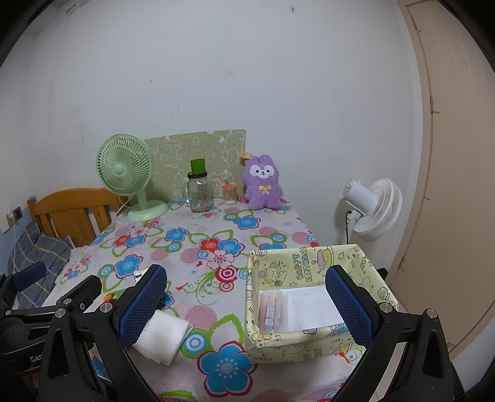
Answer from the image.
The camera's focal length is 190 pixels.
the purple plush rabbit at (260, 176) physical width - 11.9 cm
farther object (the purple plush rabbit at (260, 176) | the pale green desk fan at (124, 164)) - the purple plush rabbit
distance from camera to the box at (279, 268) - 30.1 cm
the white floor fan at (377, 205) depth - 64.2 cm
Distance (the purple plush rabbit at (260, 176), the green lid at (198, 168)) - 21.9 cm
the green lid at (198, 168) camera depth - 61.9 cm
